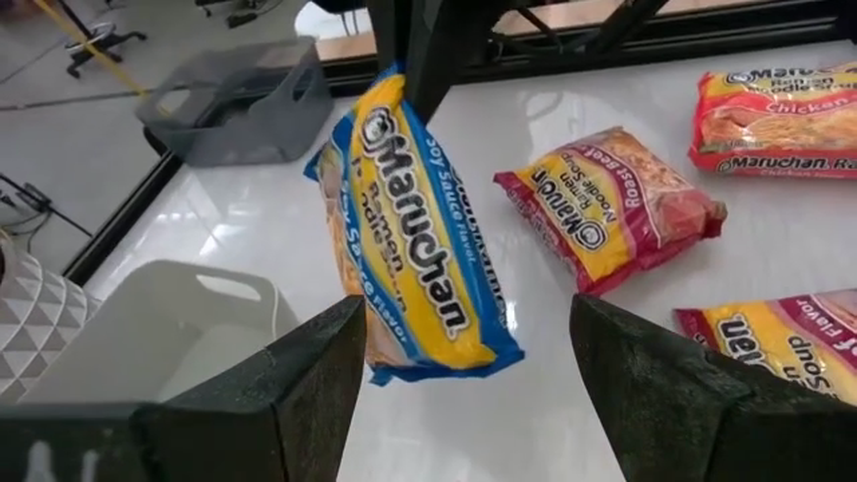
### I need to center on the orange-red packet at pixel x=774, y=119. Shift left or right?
right

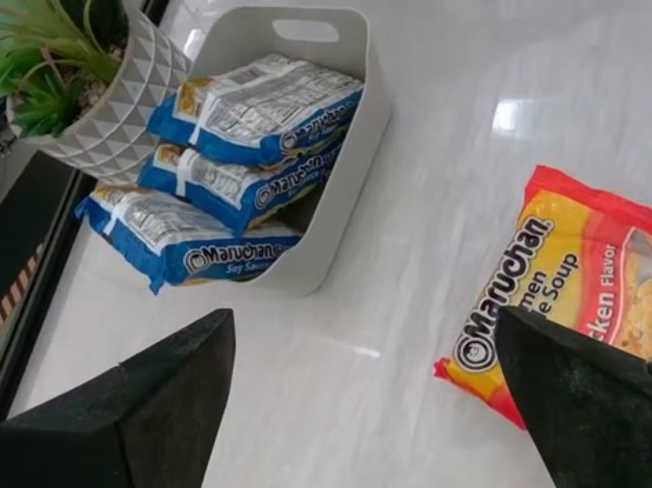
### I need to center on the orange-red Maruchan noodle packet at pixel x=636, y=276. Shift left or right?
right

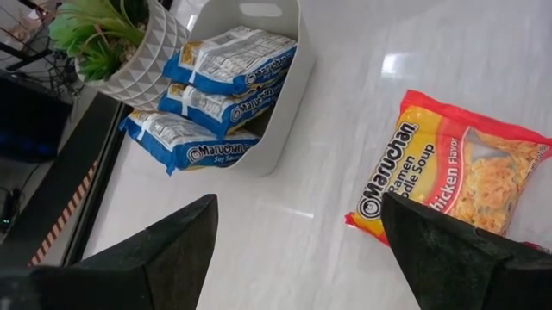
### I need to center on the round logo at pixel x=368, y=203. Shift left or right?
right

